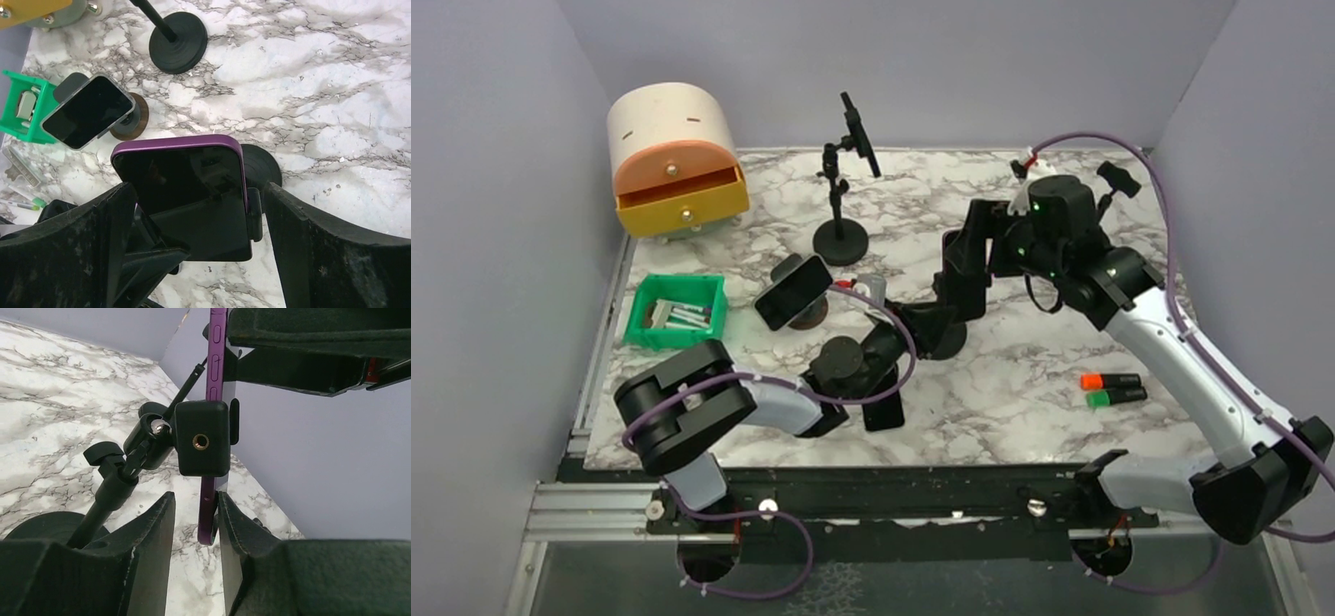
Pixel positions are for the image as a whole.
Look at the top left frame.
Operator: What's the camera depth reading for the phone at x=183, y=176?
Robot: 14.5 cm
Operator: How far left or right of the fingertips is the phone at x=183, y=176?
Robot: left 0.8 cm
